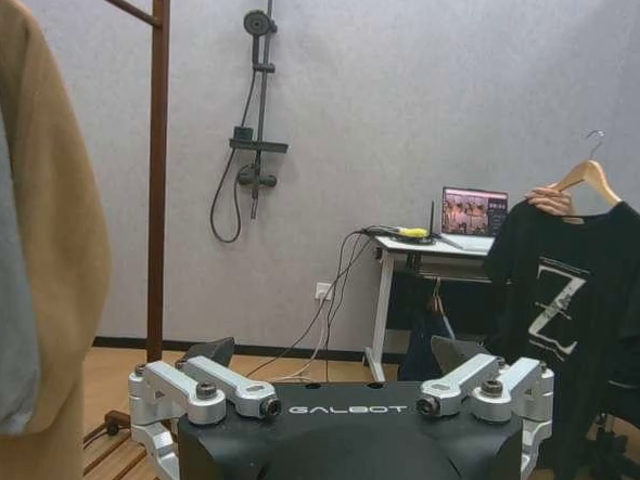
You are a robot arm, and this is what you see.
Please estimate how far the garment @ (571, 318) lies from the point at (529, 18). A rough figure will do. Approx. 1.7 m
How far from the camera would you say the garment @ (571, 318) is? A rough figure will do. Approx. 1.1 m
The point at (529, 18) — depth? A rough figure will do. Approx. 2.1 m
Tell which is farther away: the point at (115, 9) or the point at (15, 255). The point at (115, 9)
